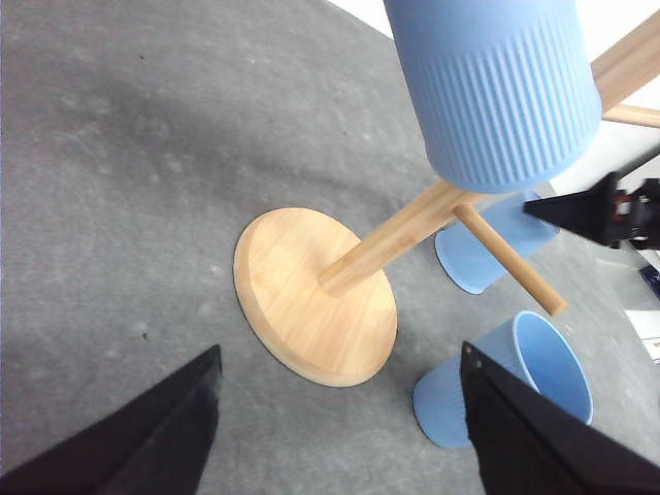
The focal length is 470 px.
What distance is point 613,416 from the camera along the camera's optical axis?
595 millimetres

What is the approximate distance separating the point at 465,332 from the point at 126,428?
0.435 m

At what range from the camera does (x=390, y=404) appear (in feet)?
1.191

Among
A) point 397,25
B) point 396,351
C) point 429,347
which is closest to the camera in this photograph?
point 397,25

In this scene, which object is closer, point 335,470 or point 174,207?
point 335,470

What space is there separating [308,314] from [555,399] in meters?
0.190

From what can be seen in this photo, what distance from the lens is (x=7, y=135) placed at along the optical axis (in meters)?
0.281

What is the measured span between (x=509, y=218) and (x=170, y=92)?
0.337 metres

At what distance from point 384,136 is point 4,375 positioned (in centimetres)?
48.1

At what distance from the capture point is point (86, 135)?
0.317 metres

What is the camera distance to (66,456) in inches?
2.97

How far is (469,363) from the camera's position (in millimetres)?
116

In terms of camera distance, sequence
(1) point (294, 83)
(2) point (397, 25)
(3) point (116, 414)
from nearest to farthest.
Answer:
(3) point (116, 414) < (2) point (397, 25) < (1) point (294, 83)

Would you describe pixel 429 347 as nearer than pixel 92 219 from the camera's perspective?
No

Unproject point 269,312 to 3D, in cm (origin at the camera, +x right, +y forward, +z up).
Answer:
(-5.1, 32.1, -4.5)

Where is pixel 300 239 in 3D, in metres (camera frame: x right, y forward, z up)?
(-0.035, 0.378, 0.006)

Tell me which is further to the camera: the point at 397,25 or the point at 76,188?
the point at 76,188

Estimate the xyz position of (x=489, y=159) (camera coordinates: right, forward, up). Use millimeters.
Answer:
(63, 203, 38)

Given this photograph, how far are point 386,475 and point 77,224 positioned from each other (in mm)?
258

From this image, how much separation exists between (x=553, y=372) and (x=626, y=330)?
0.543 meters

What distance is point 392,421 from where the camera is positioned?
1.166ft

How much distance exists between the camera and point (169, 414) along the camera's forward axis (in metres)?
0.090

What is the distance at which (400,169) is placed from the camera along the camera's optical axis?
22.90 inches
